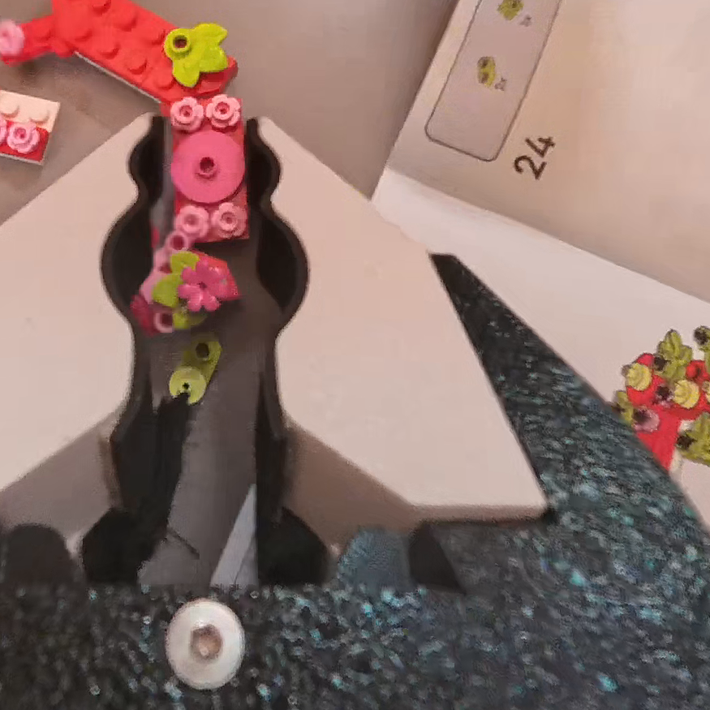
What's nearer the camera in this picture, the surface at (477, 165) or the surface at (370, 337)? surface at (370, 337)
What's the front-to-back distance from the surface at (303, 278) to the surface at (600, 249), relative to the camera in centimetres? 7.0
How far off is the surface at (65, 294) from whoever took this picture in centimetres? 8.1
